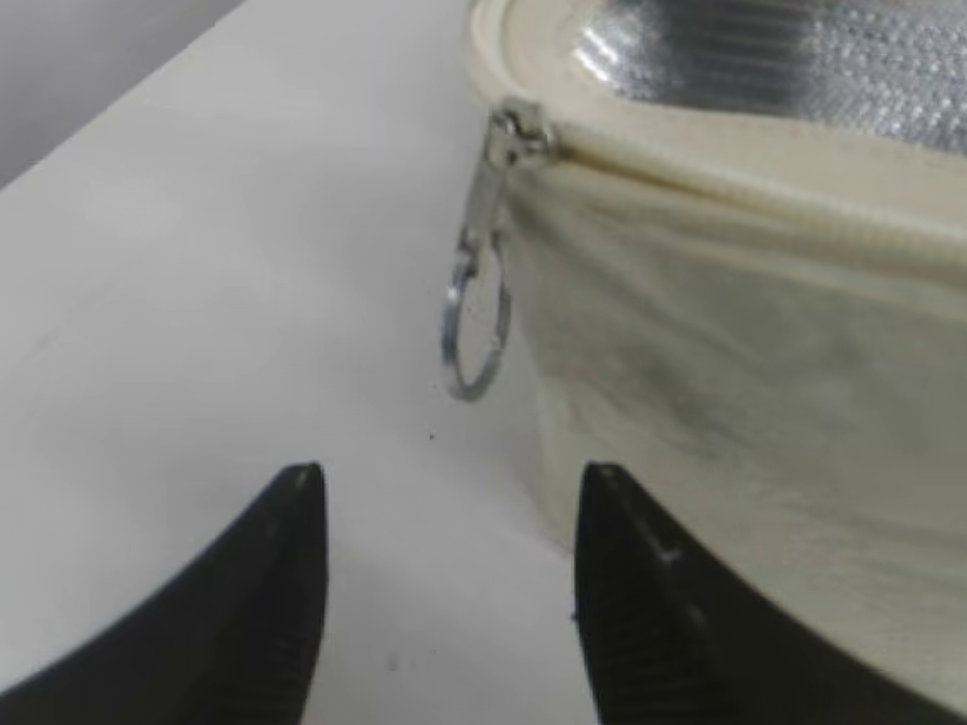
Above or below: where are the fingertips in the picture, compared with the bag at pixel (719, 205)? Below.
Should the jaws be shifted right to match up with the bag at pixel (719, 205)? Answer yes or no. Yes.
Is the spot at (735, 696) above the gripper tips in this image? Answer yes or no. No.
